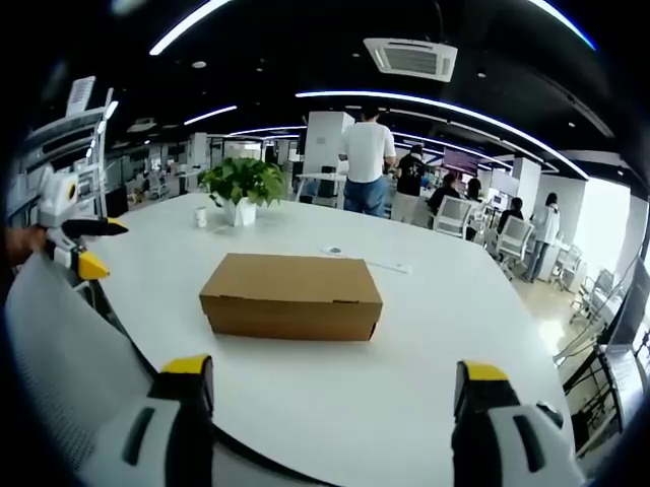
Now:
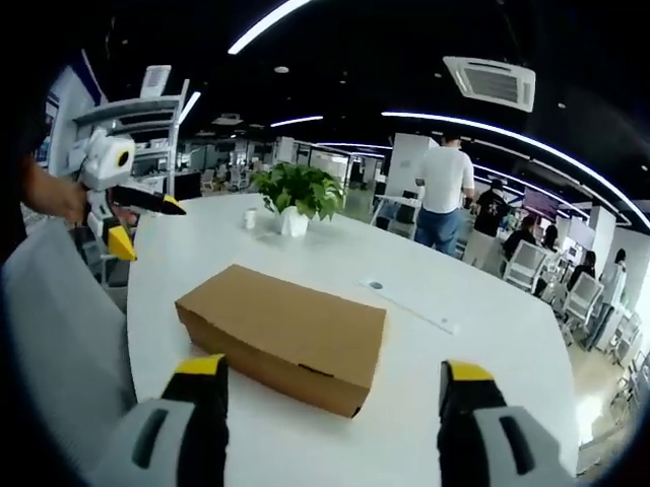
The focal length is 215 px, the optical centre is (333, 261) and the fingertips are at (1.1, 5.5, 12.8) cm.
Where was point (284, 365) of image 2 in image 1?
[318, 307]
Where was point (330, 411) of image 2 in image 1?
[348, 340]
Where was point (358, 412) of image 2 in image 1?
[373, 332]
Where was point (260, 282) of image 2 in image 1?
[260, 259]
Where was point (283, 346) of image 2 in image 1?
[307, 296]
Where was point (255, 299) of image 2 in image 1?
[267, 272]
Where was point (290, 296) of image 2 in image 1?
[291, 263]
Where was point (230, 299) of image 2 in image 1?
[246, 277]
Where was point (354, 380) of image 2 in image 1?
[372, 301]
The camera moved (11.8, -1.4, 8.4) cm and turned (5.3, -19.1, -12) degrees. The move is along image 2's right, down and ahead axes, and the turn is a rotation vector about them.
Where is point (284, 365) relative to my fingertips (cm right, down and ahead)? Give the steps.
Match in image 1: (318, 307)
Lens distortion: small
Without the rotation = (318, 307) rotated by (-5.3, 19.1, 12) degrees = (379, 333)
Disparity in x = 379 - 284 = 95 px
Pixels from centre = 379 - 333 = 46 px
Depth = (focal length * move right - pixels from centre * move ahead) / disparity = (215 * 11.8 - 46 * 8.4) / 95 = (2537 - 386.4) / 95 = 2150.6 / 95 = 22.6 cm
Right of the camera ~ -5.7 cm
Down from the camera ~ 12.2 cm
From the fingertips = (right, down, depth) - fingertips = (-5.7, 12.2, 22.6) - (1.1, 5.5, 12.8) = (-6.8, 6.7, 9.8) cm
Would closing now pinch that exact spot? no
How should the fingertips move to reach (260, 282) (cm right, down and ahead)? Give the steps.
Match in image 1: (260, 259)
Lens distortion: small
Without the rotation = (260, 259) rotated by (-5.3, 19.1, 12) degrees = (334, 271)
Disparity in x = 334 - 260 = 74 px
Pixels from centre = 334 - 333 = 1 px
Depth = (focal length * move right - pixels from centre * move ahead) / disparity = (215 * 11.8 - 1 * 8.4) / 74 = (2537 - 8.4) / 74 = 2528.6 / 74 = 34.2 cm
Right of the camera ~ -12.2 cm
Down from the camera ~ 3.4 cm
From the fingertips = (right, down, depth) - fingertips = (-12.2, 3.4, 34.2) - (1.1, 5.5, 12.8) = (-13.3, -2.1, 21.4) cm
Would closing now pinch that exact spot? no
